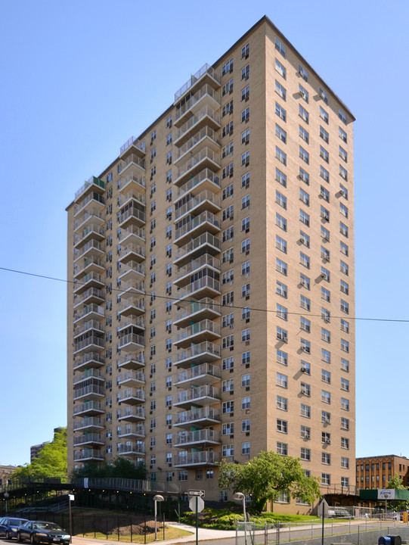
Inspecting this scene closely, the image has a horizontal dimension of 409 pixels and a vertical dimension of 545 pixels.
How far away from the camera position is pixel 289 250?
196 feet

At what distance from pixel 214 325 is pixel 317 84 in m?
31.3

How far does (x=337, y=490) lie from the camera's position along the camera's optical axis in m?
59.4

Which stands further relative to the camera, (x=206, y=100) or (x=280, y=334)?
(x=206, y=100)

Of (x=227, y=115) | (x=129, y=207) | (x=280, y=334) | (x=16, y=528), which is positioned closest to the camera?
(x=16, y=528)

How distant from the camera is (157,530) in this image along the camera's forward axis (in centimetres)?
4141

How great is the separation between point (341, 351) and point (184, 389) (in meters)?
17.5

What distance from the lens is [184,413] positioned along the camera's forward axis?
6106cm

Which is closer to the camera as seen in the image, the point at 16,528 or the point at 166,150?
the point at 16,528

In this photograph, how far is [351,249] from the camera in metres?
70.6

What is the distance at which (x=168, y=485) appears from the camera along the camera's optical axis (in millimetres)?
58781

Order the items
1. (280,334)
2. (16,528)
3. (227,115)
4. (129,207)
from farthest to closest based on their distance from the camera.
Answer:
(129,207) → (227,115) → (280,334) → (16,528)

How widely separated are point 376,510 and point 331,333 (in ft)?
61.1

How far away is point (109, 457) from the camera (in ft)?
252

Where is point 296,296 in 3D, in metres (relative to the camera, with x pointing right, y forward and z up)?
(9.12, 59.00, -2.36)

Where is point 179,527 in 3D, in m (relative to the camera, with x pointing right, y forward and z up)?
(-1.84, 44.09, -18.86)

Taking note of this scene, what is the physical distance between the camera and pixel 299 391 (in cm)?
5659

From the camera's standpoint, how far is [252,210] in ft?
193

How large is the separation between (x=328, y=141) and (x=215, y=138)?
1380 centimetres

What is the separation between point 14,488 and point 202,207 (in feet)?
122

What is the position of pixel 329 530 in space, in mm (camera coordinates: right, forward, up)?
(7961, 37844, -16329)

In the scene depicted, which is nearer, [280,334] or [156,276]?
[280,334]

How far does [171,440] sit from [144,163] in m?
36.4
